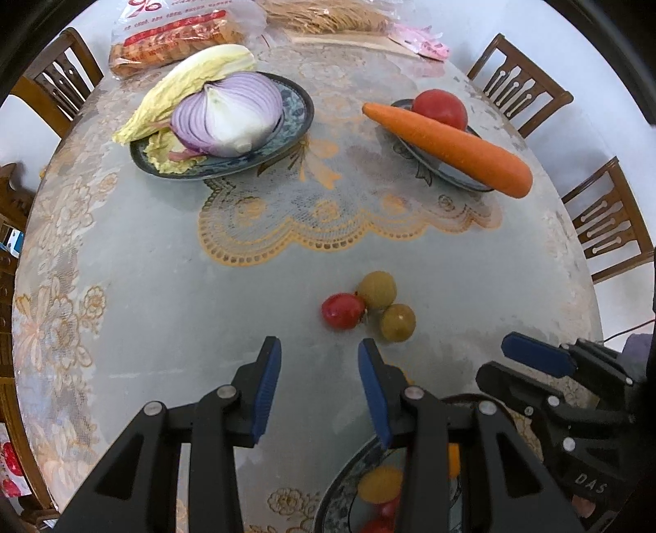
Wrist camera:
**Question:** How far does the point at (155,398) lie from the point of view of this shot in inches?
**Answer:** 4.9

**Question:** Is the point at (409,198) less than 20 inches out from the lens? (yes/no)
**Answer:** Yes

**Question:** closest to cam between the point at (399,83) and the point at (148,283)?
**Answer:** point at (148,283)

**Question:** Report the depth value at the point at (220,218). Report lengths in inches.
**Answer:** 6.7

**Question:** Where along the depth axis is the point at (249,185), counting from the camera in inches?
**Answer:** 7.1

